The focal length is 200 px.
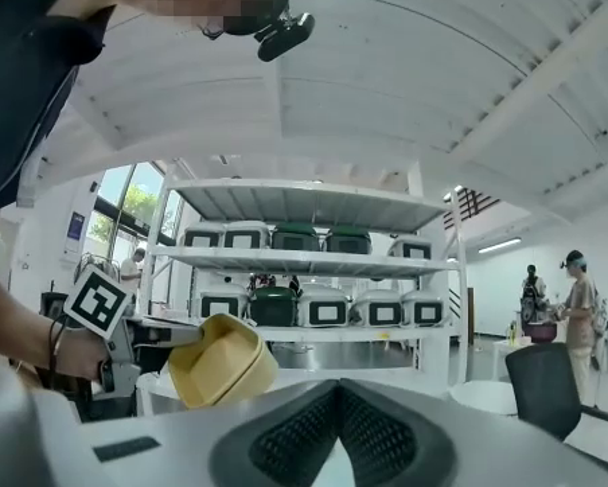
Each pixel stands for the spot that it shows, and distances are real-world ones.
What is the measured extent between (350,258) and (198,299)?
937 mm

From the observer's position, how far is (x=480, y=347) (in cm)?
274.7

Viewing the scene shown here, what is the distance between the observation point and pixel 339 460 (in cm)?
41.5

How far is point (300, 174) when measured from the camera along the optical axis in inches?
235.52

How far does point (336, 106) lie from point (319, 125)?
288 mm

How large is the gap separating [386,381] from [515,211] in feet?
12.352

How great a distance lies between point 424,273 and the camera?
1.424 meters

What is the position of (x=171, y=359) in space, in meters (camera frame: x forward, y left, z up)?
(0.258, 0.210, -0.167)

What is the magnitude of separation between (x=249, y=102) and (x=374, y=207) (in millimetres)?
1503

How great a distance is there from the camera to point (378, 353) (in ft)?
10.435

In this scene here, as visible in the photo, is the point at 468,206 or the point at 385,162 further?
the point at 468,206

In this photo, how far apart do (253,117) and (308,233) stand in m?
1.451

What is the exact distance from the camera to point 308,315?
1.147 m

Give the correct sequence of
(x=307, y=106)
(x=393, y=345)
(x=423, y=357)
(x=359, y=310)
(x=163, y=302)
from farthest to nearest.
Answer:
(x=163, y=302), (x=393, y=345), (x=307, y=106), (x=423, y=357), (x=359, y=310)

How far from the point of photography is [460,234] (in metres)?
1.122

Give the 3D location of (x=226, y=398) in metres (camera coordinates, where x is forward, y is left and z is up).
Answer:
(0.160, 0.082, -0.146)

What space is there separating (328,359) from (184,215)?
265.36 inches

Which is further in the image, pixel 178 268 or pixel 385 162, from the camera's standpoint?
pixel 178 268

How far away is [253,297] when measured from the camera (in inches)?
46.68

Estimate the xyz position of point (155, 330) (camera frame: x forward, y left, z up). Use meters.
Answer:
(0.230, 0.203, -0.106)

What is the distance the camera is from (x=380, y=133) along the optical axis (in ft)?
6.393

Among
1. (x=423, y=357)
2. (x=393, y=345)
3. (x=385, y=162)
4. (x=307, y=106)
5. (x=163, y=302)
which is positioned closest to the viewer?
(x=423, y=357)

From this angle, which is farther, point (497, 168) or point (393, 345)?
point (393, 345)
